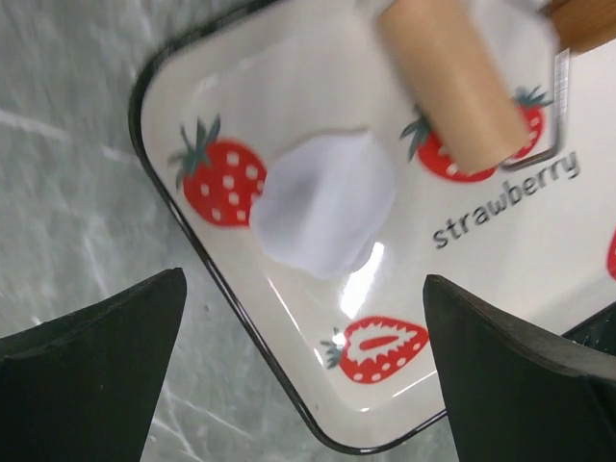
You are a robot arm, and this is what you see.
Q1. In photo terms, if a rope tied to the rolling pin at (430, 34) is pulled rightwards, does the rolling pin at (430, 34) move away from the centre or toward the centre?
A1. away from the centre

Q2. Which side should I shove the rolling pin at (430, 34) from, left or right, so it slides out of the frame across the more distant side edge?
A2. right

